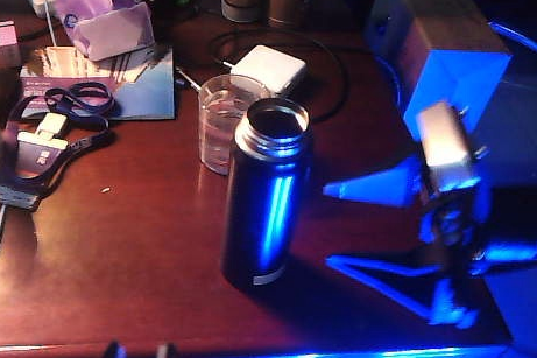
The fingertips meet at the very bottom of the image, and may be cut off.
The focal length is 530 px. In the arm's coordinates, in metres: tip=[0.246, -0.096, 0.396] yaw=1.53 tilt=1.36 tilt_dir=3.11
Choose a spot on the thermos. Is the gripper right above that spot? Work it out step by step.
Thermos: pixel (266, 191)
Where the gripper would land: below the image
Error right in the image ≈ 0.057 m
Error up in the image ≈ 0.237 m
Image right, in the arm's axes = (cos(yaw), sin(yaw)) = (cos(1.53), sin(1.53)) = (0.041, 0.999)
Image up, in the arm's axes = (-sin(yaw), cos(yaw)) = (-0.999, 0.041)
Move = error right × image right + error up × image up = 0.057 × (0.041, 0.999) + 0.237 × (-0.999, 0.041) = (-0.234, 0.067) m
Goal = tip + move = (0.246, -0.096) + (-0.234, 0.067) = (0.012, -0.029) m
Length of the move = √((-0.234)² + 0.067²) = 0.243 m
Lined up (within 0.02 m)? 0.243 ≥ 0.02, so no
